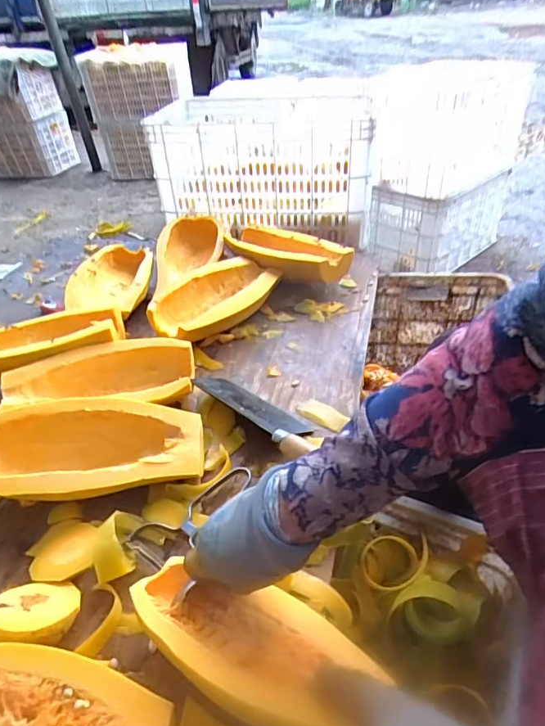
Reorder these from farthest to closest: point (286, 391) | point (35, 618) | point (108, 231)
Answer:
point (108, 231) → point (286, 391) → point (35, 618)

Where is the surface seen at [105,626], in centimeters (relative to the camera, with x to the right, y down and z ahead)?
(-15.2, 24.1, 41.6)

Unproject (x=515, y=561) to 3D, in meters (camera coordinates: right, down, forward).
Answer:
(0.240, 0.196, 0.448)

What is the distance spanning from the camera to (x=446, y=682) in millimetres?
478

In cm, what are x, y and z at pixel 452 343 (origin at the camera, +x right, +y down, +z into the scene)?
(12.1, -1.3, 31.5)

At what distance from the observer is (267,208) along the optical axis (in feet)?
3.740

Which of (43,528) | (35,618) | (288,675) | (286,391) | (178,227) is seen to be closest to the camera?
(288,675)

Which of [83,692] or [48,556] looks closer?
[83,692]

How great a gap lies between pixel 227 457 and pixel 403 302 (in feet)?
2.502

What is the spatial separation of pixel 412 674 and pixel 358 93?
1350 millimetres

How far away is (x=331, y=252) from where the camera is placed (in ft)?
2.886

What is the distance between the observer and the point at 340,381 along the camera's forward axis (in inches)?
26.73

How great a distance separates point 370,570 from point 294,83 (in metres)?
1.556

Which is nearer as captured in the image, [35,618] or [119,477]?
[35,618]

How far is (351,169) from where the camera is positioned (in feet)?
3.414

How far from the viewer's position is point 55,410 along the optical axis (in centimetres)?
55.2

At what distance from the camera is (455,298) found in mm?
1147

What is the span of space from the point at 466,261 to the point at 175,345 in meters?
1.417

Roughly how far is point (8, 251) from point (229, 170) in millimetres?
1506

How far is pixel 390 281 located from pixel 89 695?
1.021 metres

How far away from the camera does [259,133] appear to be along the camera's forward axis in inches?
41.22

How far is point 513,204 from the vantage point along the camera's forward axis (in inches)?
83.64
